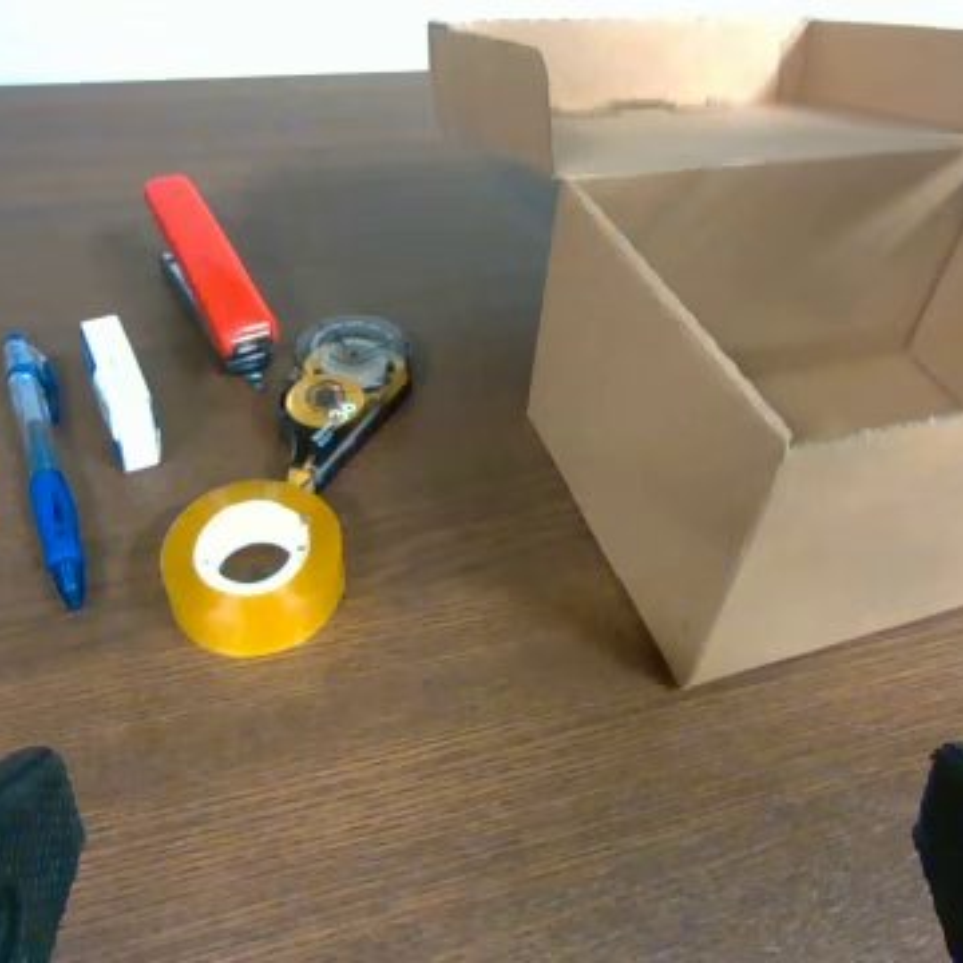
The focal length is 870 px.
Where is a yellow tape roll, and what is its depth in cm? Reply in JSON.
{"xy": [250, 613], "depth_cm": 25.0}
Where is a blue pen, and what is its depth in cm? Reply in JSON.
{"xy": [36, 399], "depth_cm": 31.3}
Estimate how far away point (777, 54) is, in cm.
42.3
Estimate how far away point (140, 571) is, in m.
0.277
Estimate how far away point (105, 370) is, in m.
0.297
